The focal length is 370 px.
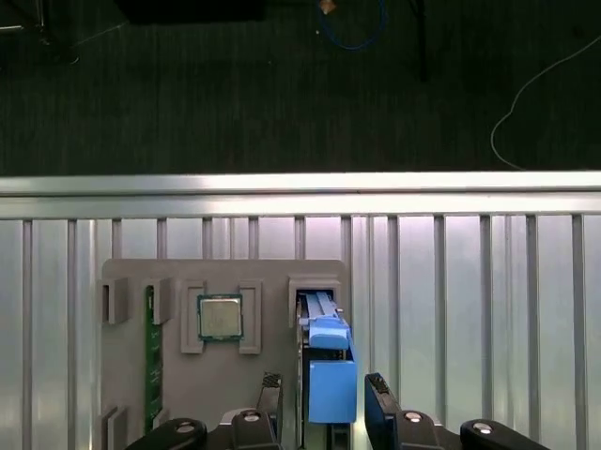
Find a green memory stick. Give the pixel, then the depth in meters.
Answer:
(151, 348), 0.290 meters

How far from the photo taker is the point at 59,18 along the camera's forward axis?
1.130m

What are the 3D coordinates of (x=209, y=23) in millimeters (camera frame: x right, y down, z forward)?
(-278, -630, 1128)

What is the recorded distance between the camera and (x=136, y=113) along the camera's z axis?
1123 mm

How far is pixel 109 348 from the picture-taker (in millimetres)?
310

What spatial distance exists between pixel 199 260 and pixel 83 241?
0.343ft

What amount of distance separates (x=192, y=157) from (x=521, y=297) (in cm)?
99.0

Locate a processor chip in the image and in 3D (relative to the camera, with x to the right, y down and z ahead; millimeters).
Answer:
(218, 318), at (-66, 71, 297)

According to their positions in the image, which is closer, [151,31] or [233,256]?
[233,256]

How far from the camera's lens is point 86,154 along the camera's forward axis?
112.1 centimetres

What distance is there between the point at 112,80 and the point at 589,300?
1268mm

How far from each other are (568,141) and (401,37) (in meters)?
0.594

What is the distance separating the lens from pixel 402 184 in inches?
12.48

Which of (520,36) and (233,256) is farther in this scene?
(520,36)

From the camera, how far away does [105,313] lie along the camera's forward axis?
0.952ft

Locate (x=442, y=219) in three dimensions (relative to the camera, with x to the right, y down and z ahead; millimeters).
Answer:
(122, -8, 319)

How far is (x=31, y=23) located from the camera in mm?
951

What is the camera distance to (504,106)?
3.662 feet
